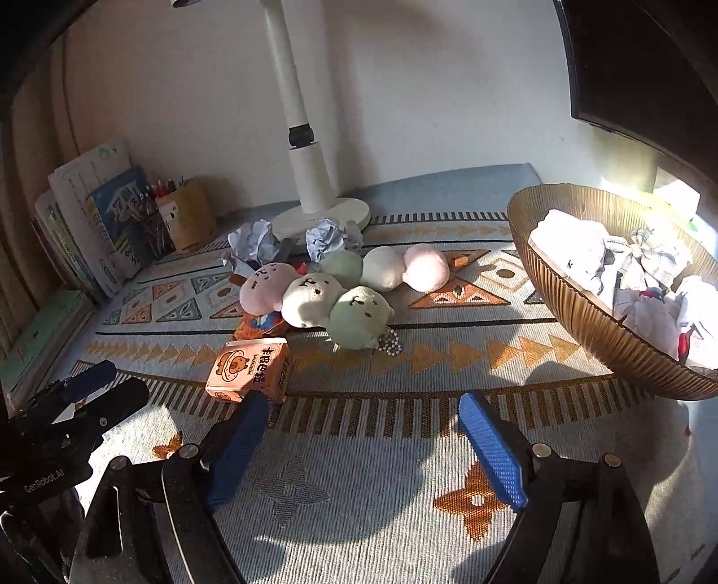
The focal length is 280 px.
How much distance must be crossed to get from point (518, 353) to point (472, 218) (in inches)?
8.76

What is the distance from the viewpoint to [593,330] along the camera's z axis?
102 mm

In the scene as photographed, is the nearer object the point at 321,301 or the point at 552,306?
the point at 552,306

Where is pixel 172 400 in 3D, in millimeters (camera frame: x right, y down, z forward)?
(-155, 67, 181)

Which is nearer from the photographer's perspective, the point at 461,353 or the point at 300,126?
the point at 461,353

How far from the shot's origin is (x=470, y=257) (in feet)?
0.846

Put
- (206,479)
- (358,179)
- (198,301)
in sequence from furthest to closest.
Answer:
(358,179) > (198,301) > (206,479)

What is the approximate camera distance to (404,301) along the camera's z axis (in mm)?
225

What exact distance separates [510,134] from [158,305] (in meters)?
0.566

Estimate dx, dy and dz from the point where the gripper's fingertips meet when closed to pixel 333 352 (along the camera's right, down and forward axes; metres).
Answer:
(-0.021, -0.012, 0.068)

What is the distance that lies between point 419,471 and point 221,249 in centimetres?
40.5

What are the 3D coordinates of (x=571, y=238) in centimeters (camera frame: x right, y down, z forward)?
(13.4, -5.1, 13.4)

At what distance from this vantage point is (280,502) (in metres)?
0.121

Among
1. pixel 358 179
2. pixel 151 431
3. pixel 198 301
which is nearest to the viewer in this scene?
pixel 151 431

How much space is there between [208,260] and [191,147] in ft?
0.807

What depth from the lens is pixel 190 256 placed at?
0.401 meters

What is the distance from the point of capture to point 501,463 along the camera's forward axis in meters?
0.062

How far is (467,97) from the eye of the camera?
282 millimetres

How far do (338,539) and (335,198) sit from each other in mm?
421

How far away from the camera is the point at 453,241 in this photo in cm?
28.4

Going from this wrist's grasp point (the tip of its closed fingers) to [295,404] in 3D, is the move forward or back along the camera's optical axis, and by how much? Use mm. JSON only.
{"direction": "forward", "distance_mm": 39}

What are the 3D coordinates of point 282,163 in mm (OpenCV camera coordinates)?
(-131, -257, 393)

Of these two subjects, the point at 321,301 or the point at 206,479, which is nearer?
the point at 206,479

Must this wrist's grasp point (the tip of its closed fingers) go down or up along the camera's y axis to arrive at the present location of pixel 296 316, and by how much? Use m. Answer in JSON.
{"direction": "up", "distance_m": 0.038}

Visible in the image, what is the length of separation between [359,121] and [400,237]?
0.207 m

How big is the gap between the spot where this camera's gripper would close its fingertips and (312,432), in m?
0.048

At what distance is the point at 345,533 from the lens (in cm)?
10.6
